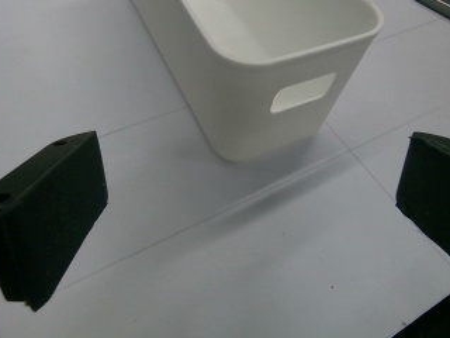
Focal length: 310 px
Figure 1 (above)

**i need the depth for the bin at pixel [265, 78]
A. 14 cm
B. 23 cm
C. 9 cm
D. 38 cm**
A.

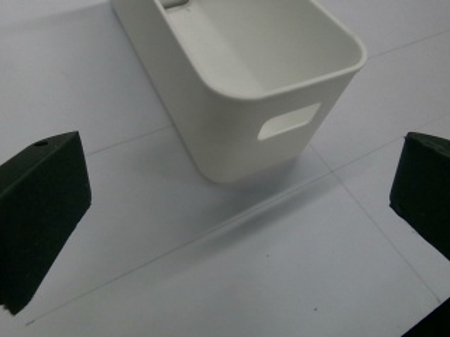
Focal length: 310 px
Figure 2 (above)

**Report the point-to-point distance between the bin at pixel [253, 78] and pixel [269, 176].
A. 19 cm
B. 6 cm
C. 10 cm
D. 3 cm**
C.

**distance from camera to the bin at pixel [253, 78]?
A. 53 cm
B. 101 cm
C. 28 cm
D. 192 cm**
C.

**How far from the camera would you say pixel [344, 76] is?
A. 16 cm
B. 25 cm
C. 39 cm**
A.

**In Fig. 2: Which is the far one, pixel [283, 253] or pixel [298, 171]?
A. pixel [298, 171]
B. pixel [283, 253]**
A.

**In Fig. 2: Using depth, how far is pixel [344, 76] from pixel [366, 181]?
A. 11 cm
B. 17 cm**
A.

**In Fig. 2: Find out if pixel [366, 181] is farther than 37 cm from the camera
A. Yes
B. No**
B.

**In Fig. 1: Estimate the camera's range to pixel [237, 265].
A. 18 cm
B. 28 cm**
A.

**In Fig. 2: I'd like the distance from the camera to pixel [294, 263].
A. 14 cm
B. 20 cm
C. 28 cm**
B.

